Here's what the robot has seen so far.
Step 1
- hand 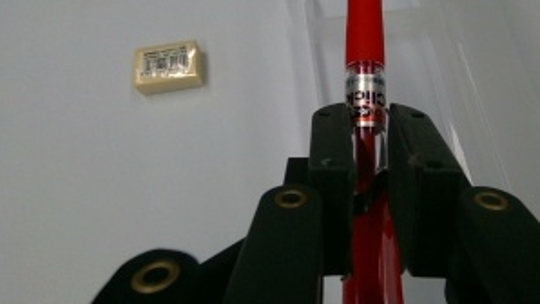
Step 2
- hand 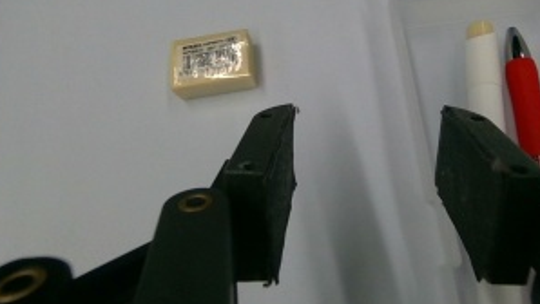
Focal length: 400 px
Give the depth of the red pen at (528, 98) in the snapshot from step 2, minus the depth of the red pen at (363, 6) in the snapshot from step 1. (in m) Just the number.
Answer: 0.046
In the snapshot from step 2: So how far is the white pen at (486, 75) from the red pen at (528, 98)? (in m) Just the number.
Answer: 0.017
